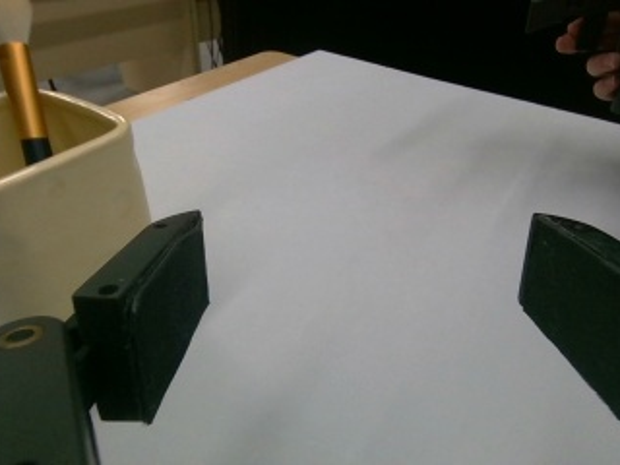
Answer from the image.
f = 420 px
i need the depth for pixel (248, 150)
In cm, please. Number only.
41.4

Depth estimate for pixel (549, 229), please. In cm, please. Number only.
8.9

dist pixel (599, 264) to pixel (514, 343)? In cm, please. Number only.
19.2

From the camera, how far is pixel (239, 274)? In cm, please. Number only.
27.9

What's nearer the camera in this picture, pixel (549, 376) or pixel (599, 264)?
pixel (599, 264)

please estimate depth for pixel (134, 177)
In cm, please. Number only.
20.3

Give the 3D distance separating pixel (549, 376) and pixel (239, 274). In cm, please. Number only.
19.4

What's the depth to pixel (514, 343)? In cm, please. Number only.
24.5

